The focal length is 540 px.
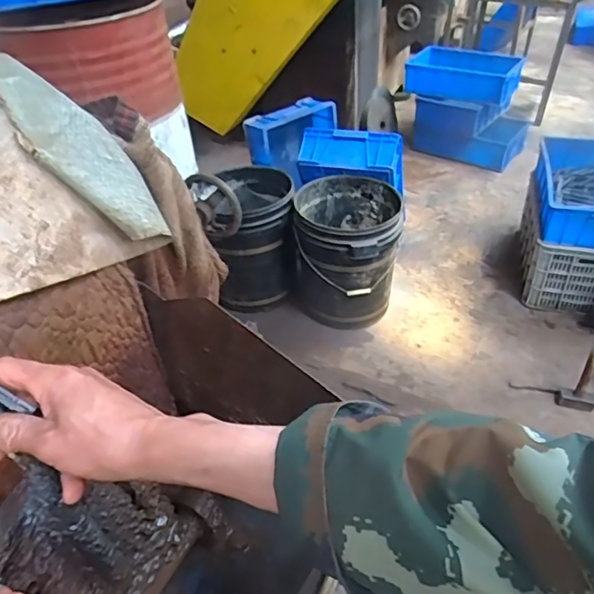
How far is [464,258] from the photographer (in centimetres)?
224.9

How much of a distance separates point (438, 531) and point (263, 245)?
1.600 metres

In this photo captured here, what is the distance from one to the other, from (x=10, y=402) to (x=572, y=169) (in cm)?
214.2

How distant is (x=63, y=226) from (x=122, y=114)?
0.504 feet

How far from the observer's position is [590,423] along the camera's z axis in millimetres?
1550

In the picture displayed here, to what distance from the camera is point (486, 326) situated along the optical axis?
191.5cm

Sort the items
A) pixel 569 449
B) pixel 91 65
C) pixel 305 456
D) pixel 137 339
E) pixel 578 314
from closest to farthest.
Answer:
pixel 569 449
pixel 305 456
pixel 137 339
pixel 91 65
pixel 578 314

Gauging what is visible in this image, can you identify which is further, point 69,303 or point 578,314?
point 578,314

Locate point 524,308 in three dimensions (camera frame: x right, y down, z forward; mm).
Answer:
(843, 44, 1953)

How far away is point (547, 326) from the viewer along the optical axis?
1.886 metres

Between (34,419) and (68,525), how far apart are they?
132 millimetres

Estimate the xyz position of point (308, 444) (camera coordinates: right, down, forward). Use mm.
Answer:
(8, 89, 326)

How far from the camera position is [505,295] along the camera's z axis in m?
2.021

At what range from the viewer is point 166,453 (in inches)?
13.33

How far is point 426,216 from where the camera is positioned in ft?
8.284

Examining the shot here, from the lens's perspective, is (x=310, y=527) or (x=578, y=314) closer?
(x=310, y=527)

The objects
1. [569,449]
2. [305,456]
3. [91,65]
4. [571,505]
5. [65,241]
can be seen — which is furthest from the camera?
[91,65]

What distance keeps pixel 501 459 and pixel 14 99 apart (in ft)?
1.688

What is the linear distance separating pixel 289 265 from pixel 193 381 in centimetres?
130.8

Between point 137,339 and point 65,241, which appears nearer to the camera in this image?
point 65,241

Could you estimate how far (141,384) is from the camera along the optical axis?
2.072 ft

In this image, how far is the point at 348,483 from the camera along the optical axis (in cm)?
30.3

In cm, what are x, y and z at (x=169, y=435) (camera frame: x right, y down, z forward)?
(-7.9, 8.7, 34.5)
